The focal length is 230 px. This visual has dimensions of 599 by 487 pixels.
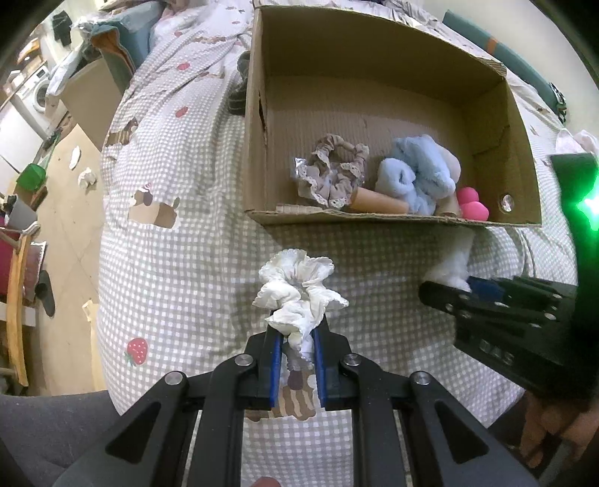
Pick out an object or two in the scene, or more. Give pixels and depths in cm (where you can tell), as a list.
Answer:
- checked bedspread (179,243): 18.8 cm
- cardboard box (374,112): 21.5 cm
- wooden chair (15,307)
- floor (71,209)
- white ruffled scrunchie (295,288)

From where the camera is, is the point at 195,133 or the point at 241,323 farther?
the point at 195,133

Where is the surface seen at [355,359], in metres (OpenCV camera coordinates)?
(0.022, 0.040, 0.079)

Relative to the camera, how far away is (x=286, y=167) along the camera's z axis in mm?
210

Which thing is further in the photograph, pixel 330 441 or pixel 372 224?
pixel 372 224

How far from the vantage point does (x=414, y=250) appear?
0.188 m

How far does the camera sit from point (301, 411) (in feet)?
0.466

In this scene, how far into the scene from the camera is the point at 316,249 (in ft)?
0.613

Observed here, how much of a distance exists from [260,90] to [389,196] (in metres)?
0.142

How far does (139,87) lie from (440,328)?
0.571 metres

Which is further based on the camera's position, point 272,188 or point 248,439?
point 272,188

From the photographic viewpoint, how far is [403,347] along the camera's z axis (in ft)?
0.549

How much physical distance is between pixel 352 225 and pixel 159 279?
0.177m

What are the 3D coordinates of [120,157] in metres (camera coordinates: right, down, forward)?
(-0.259, -0.143, 0.242)

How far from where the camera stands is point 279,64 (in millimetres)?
183

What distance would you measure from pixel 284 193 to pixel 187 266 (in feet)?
0.359

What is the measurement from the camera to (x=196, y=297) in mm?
176

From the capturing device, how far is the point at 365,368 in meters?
0.074
